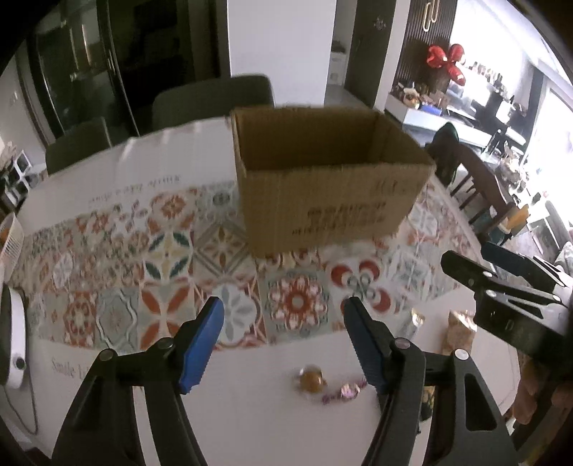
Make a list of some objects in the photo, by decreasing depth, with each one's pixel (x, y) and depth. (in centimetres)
dark green chair: [173, 107]; 49.0 cm
brown cardboard box: [307, 177]; 18.7 cm

